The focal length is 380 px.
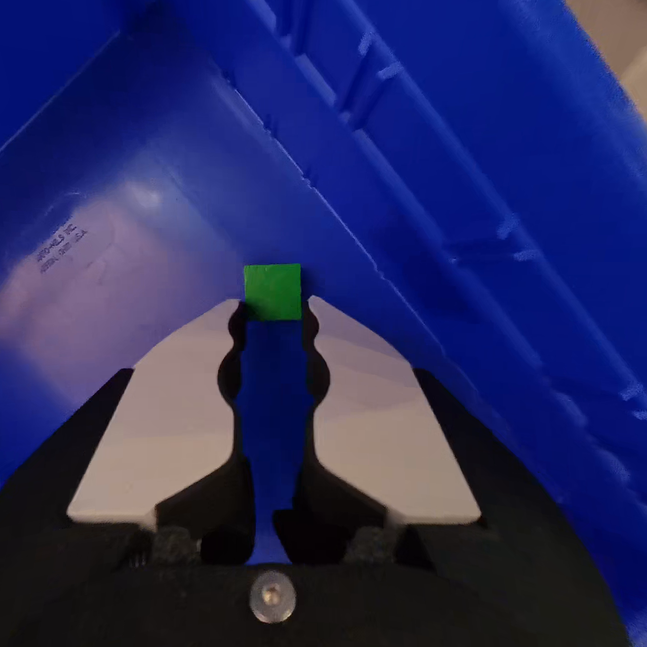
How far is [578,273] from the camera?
0.082m

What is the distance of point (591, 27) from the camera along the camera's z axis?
16.4 centimetres

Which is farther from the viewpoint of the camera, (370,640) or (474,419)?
(474,419)

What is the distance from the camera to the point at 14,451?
0.469ft

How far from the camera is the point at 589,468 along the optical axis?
13.8 centimetres

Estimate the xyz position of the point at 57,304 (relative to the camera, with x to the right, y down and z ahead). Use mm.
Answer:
(-107, -7, 139)

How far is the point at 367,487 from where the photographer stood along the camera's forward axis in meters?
0.067

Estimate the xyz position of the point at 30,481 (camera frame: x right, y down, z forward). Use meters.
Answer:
(-0.052, 0.028, 0.060)

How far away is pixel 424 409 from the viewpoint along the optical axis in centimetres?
8.5

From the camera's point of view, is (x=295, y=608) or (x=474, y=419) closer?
(x=295, y=608)

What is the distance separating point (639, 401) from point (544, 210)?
0.051 meters

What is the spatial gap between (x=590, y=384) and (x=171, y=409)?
10.1 centimetres

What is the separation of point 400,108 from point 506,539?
0.083 meters

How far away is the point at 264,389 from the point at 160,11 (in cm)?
14.7

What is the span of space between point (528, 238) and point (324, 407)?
0.054 meters

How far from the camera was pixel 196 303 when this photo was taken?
0.150 meters

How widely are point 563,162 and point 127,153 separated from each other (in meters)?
0.138

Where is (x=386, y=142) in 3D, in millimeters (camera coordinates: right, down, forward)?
(14, -44, 97)

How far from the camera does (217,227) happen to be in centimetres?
14.7

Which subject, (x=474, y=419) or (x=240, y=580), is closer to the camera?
(x=240, y=580)

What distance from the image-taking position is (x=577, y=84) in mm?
59
